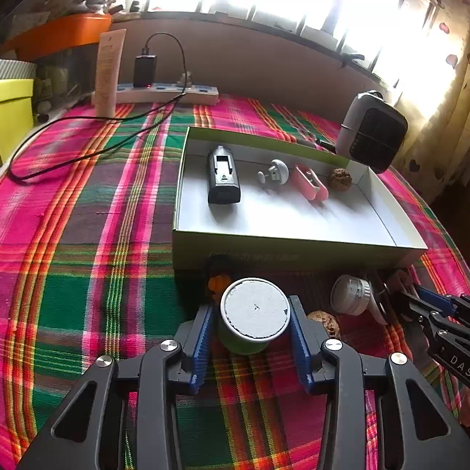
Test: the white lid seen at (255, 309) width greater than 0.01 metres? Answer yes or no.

Yes.

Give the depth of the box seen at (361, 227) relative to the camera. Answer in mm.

225 millimetres.

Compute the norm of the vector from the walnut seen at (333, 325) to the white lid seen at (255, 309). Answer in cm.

5.0 centimetres.

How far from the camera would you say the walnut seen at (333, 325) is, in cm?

11.7 centimetres.

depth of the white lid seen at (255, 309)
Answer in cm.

10.4 centimetres.

